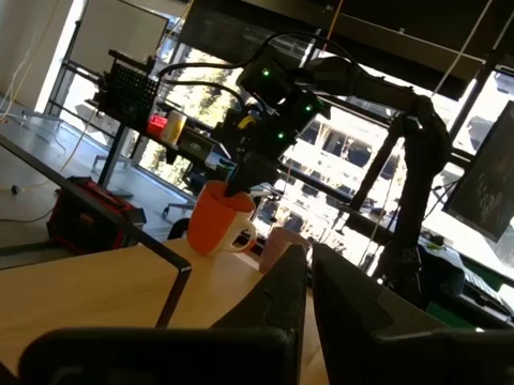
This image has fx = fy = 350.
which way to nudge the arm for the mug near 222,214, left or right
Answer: left
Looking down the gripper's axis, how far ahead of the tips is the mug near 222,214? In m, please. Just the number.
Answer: 0.406
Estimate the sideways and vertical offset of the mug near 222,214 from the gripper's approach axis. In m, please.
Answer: left by 0.093, down by 0.158
